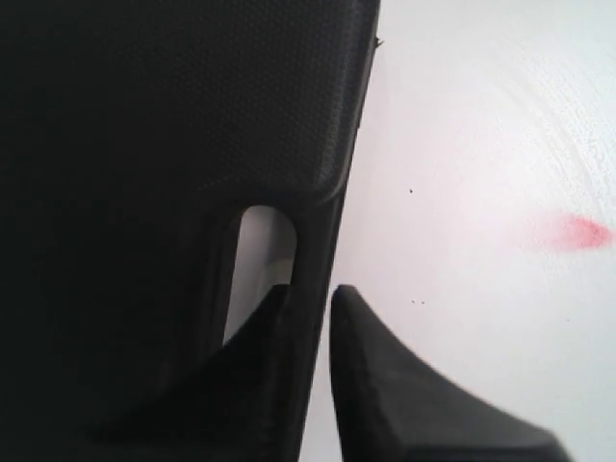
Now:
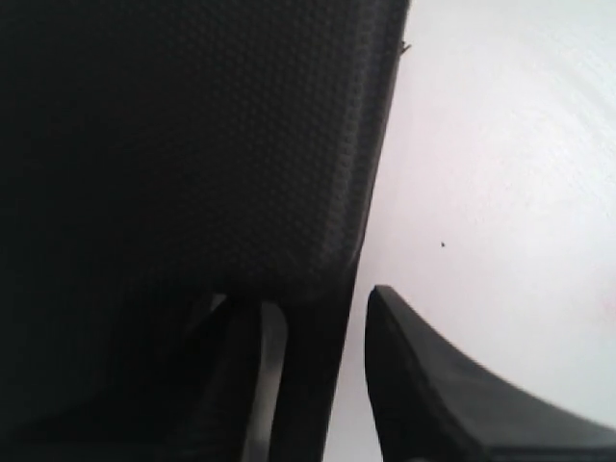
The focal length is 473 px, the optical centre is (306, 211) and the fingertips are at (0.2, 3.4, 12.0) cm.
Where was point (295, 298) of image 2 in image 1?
[303, 204]
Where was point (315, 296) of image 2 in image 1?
[316, 204]
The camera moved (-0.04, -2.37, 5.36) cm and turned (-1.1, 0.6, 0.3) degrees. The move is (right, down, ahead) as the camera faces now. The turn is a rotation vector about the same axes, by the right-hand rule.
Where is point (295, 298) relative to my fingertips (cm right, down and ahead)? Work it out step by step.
In image 1: (303, 204)
Lens distortion: small
Corrected for the turn = (303, 204) rotated by (1.1, -0.6, -0.3) degrees = (298, 195)
Disparity in y = 195 - 298 = -103 px
Pixels from centre = 195 - 211 = -16 px
Depth = (focal length * move down - pixels from centre * move ahead) / disparity = (473 * (-2.37) - (-16) * 5.36) / (-103) = (-1121.01 - (-85.76)) / (-103) = -1035.25 / (-103) = 10.1 cm
Right of the camera = (x - centre x) * depth / focal length = (295 - 306) * 10.1 / 473 = -0.2 cm
Down from the camera = (y - centre y) * depth / focal length = (298 - 211) * 10.1 / 473 = 1.9 cm
Offset = (right, down, depth) - fingertips = (-0.2, 1.9, 10.1) - (0.2, 3.4, 12.0) = (-0.4, -1.5, -1.9) cm
Between the fingers? no
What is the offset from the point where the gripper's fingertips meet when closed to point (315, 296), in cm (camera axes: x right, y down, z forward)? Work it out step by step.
In image 1: (316, 204)
Lens distortion: small
Corrected for the turn = (316, 204) rotated by (1.1, -0.6, -0.3) degrees = (311, 195)
Disparity in y = 195 - 296 = -101 px
Pixels from centre = 195 - 211 = -16 px
Depth = (focal length * move down - pixels from centre * move ahead) / disparity = (473 * (-2.37) - (-16) * 5.36) / (-101) = (-1121.01 - (-85.76)) / (-101) = -1035.25 / (-101) = 10.2 cm
Right of the camera = (x - centre x) * depth / focal length = (315 - 306) * 10.2 / 473 = 0.2 cm
Down from the camera = (y - centre y) * depth / focal length = (296 - 211) * 10.2 / 473 = 1.8 cm
Offset = (right, down, depth) - fingertips = (0.2, 1.8, 10.2) - (0.2, 3.4, 12.0) = (0.0, -1.6, -1.8) cm
Between the fingers? no
